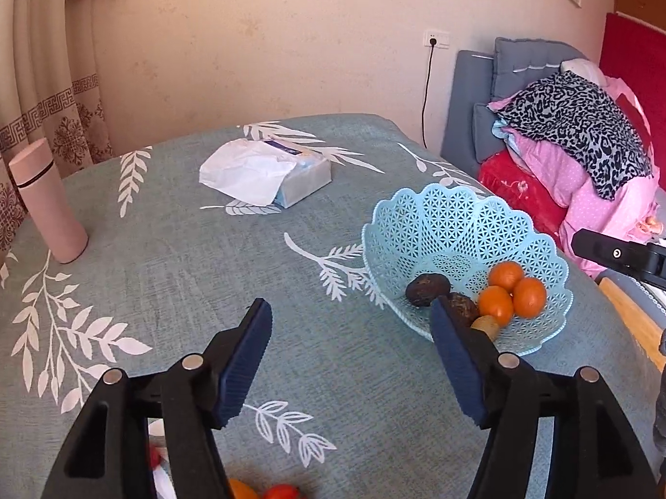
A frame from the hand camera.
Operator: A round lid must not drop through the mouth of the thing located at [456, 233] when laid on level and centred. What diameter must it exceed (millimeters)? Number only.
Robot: 203
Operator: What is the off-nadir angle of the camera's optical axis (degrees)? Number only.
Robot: 45
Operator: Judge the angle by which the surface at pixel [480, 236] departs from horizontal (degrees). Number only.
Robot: 41
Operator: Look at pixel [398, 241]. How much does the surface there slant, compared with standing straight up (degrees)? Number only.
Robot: 49
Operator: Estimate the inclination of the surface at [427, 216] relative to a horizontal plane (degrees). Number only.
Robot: 47
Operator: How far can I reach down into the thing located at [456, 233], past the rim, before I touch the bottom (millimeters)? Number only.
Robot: 50
